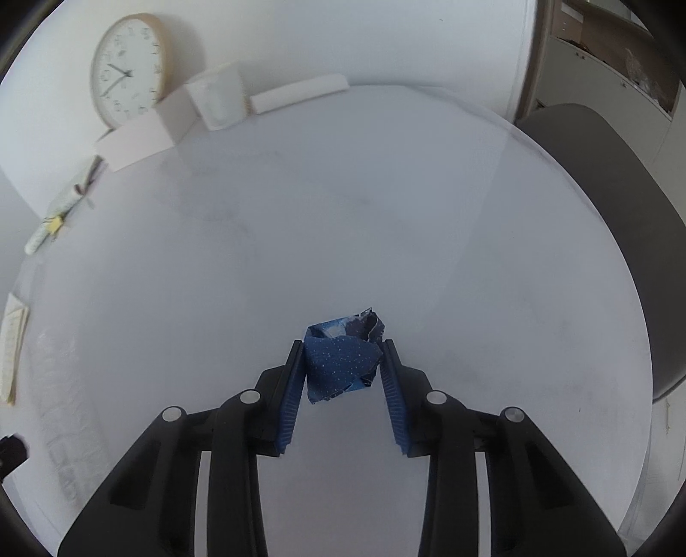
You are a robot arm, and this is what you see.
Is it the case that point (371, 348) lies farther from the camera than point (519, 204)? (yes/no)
no
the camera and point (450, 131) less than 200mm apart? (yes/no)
no
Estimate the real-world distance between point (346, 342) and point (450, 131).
302mm
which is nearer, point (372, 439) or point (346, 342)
point (346, 342)
